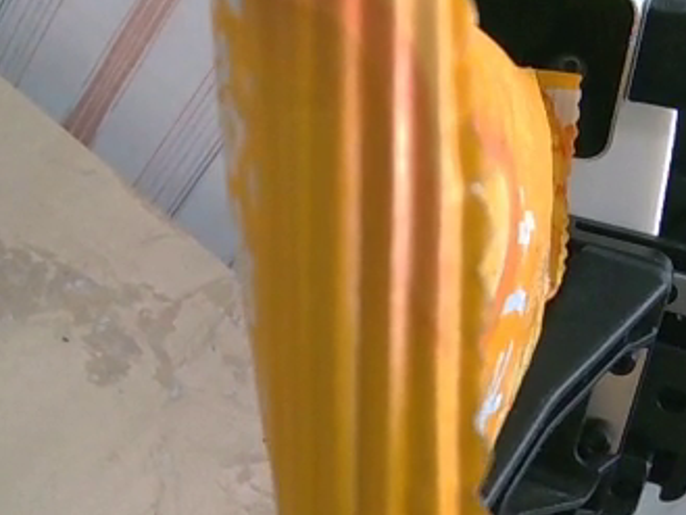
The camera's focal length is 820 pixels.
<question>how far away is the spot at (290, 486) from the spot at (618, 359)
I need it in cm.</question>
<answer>13cm</answer>
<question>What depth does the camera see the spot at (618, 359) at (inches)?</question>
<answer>7in</answer>
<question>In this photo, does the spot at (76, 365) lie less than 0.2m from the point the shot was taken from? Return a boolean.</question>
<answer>False</answer>
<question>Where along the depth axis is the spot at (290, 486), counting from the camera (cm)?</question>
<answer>6cm</answer>
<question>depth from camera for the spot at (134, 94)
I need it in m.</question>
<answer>0.77m</answer>
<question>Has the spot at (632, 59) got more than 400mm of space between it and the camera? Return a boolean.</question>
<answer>False</answer>
